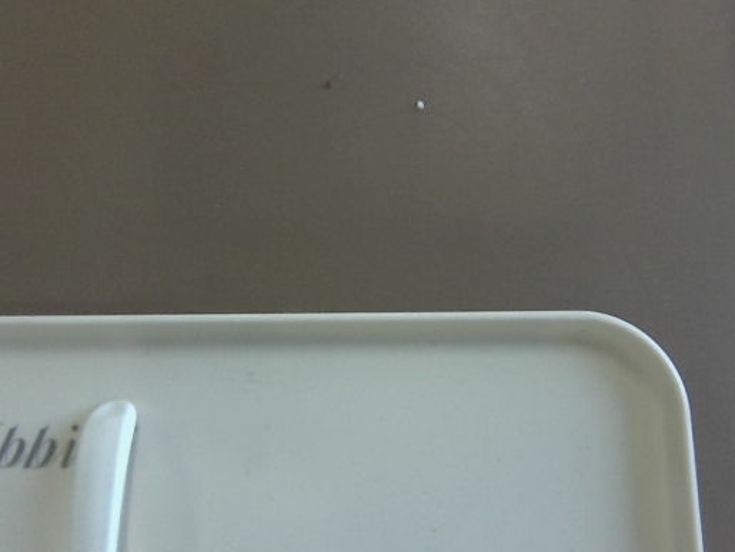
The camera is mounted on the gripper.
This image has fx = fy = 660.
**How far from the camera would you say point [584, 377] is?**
~23.2 centimeters

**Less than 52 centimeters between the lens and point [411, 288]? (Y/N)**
Y

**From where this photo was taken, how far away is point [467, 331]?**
~23.5 centimeters

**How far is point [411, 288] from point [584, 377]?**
~6.9 centimeters

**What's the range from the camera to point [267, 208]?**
~25.3 centimeters

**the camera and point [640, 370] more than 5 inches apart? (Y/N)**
Y

